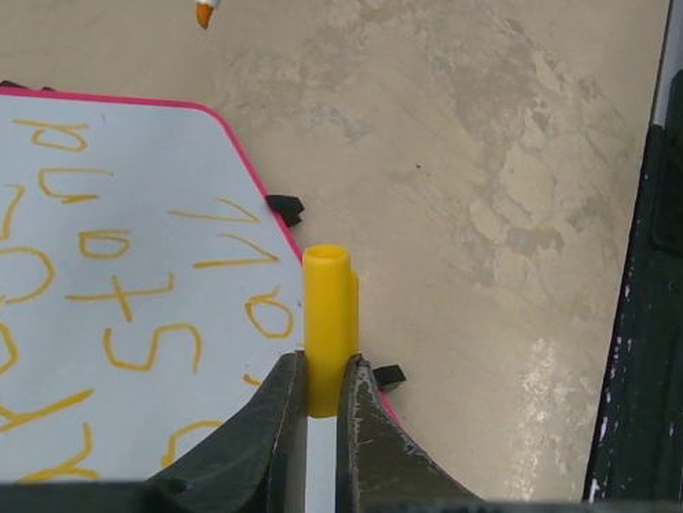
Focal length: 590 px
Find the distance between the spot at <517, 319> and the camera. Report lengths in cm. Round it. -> Roughly 45 centimetres.
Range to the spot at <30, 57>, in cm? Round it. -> Close to 54 centimetres.
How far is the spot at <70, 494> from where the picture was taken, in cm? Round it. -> The spot at <70, 494> sits about 3 centimetres away.
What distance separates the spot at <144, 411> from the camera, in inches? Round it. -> Roughly 12 inches from the viewpoint.
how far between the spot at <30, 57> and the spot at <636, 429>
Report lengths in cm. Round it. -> ~59 centimetres
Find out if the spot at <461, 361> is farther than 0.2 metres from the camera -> yes
